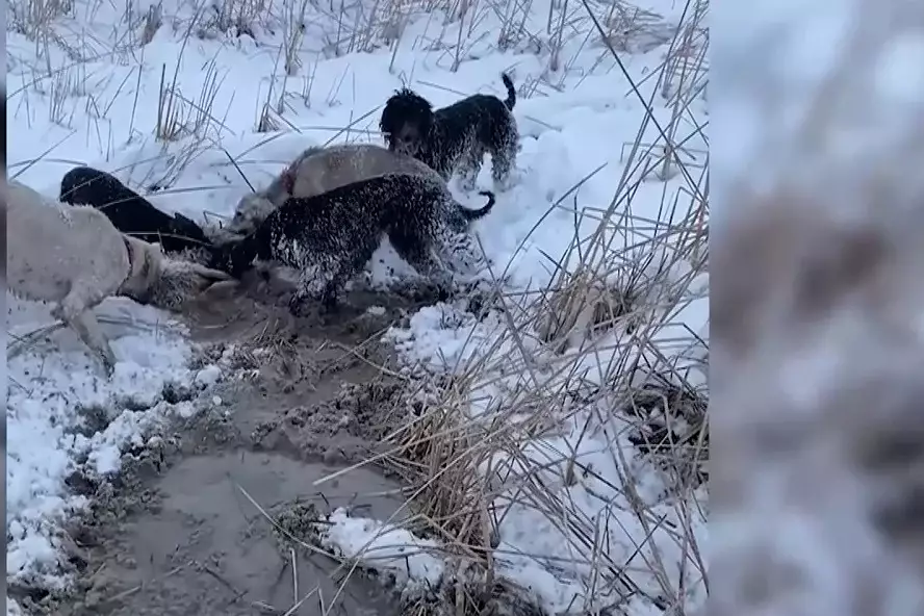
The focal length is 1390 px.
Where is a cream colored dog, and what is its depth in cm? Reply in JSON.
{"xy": [84, 262], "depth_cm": 466.9}
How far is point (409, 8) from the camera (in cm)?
660.9
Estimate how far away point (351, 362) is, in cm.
490.4
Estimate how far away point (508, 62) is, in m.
6.443
